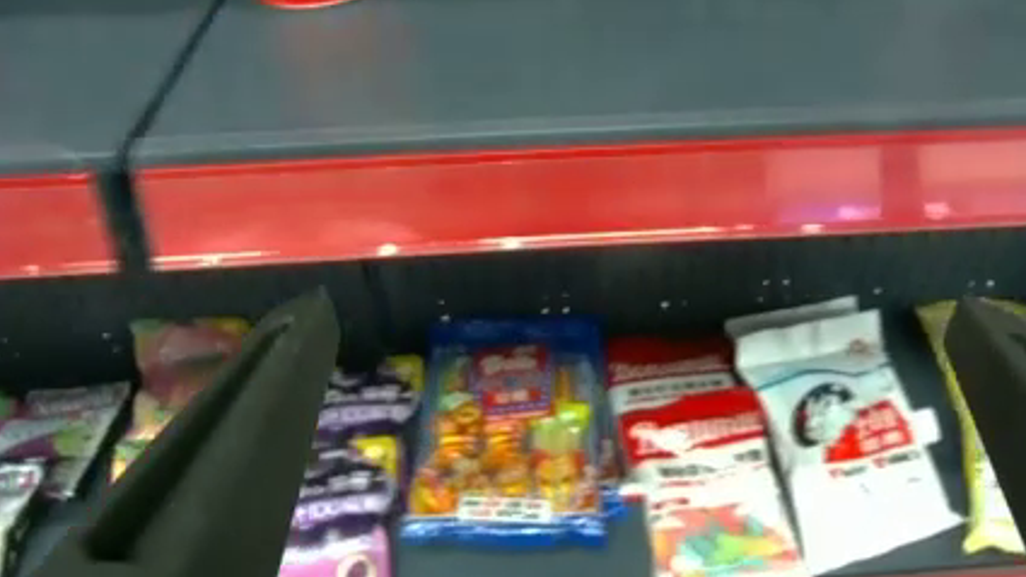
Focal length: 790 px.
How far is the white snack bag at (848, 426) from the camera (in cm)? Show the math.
True size ≈ 20.8 cm
Opposite edges: (812, 322), (892, 550)
Apparent size = √((892 − 812)² + (550 − 322)²) = 242 px
Depth = focal length × true size ÷ apparent size = 790 × 20.8 ÷ 242 = 67.9 cm
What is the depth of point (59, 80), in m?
0.352
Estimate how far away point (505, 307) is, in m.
0.768
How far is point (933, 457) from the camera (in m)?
0.690
